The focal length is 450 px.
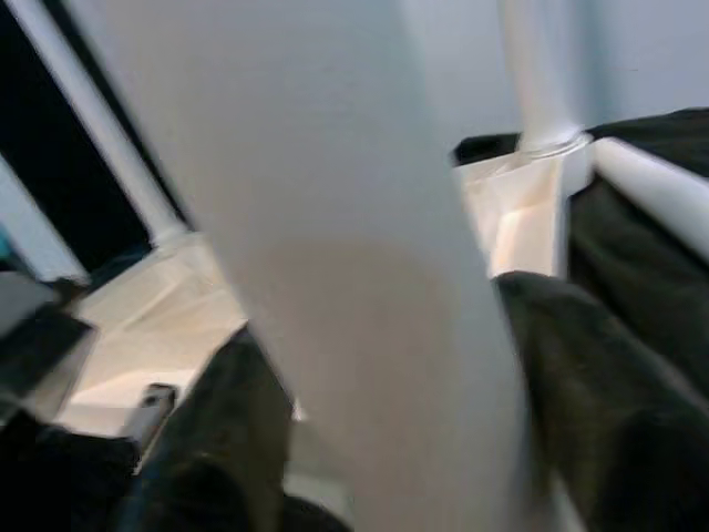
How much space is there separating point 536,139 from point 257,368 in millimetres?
362

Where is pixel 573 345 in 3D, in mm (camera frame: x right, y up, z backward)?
(31, -12, -62)

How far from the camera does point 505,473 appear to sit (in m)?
0.065

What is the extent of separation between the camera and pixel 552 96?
0.355 meters

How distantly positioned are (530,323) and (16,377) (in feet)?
0.309

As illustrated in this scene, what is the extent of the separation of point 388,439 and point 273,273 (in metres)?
0.028

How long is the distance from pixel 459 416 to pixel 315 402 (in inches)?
0.79

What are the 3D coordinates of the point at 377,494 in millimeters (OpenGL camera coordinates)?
(3, -35, -65)

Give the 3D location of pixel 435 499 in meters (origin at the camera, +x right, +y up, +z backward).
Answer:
(0.012, -0.035, -0.064)

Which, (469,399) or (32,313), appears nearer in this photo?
(469,399)

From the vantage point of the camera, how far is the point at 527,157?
38.0 centimetres

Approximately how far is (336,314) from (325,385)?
1.1cm

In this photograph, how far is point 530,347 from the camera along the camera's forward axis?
2.65 inches

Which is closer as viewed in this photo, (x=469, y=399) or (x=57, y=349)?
(x=469, y=399)

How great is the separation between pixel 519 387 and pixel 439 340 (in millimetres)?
18

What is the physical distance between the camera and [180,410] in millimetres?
65

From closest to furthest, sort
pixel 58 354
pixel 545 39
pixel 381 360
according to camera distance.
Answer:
pixel 381 360
pixel 58 354
pixel 545 39

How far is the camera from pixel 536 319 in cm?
6.8

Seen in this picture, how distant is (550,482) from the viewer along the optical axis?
69mm

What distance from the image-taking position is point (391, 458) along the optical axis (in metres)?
0.062

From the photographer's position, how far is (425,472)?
0.062 m

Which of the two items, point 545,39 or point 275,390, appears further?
point 545,39

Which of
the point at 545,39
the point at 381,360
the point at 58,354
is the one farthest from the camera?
the point at 545,39
